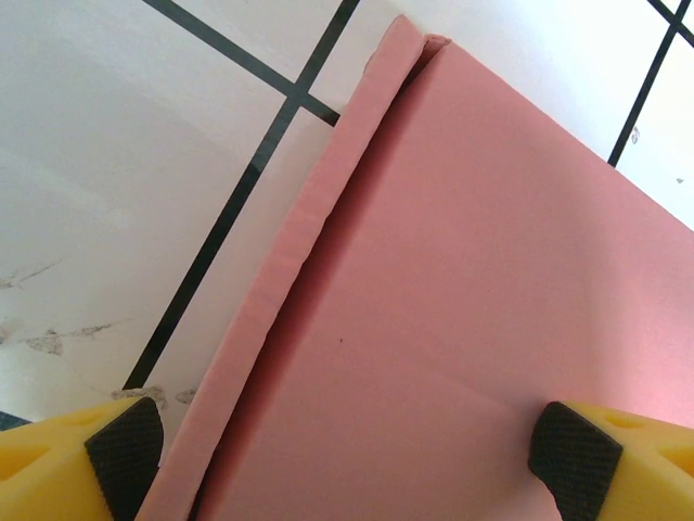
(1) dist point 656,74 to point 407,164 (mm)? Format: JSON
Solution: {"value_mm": 115}
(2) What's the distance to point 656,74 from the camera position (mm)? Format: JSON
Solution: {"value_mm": 149}
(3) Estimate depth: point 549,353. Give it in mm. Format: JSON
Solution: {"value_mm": 109}
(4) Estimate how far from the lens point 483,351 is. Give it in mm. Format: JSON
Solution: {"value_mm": 103}
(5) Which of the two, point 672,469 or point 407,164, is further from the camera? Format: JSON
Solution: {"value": "point 407,164"}
